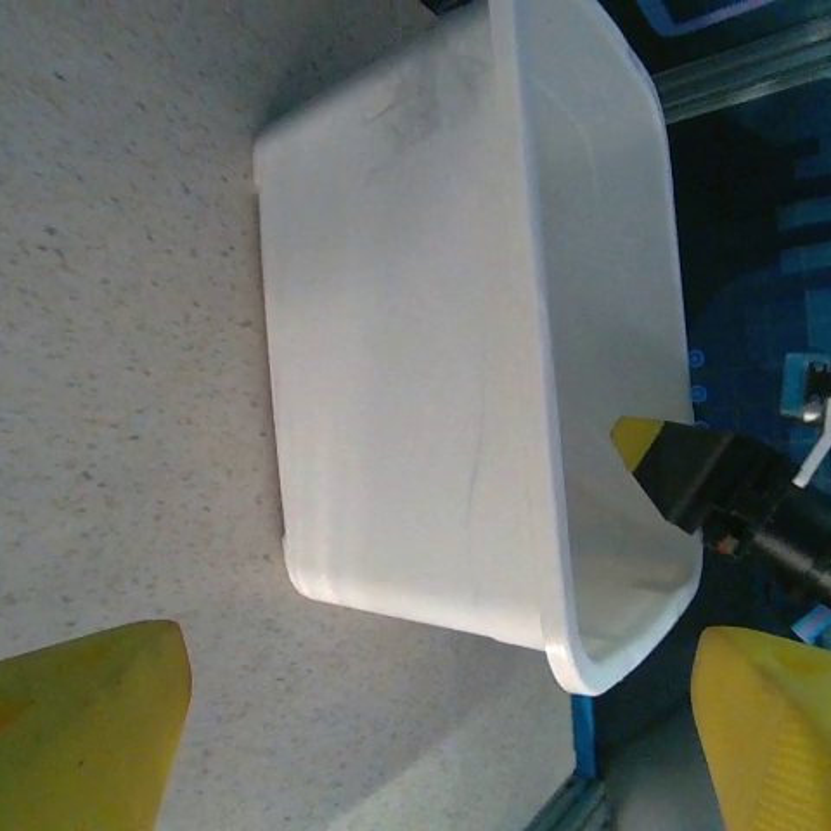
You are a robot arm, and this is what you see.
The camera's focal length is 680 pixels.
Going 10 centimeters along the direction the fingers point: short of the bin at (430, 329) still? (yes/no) yes
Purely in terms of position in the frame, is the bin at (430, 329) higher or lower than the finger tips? higher
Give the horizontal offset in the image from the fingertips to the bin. left by 0.5 centimeters
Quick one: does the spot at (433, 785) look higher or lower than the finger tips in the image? lower
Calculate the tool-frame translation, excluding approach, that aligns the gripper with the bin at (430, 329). left by 0.5 centimeters, then down by 2.9 centimeters
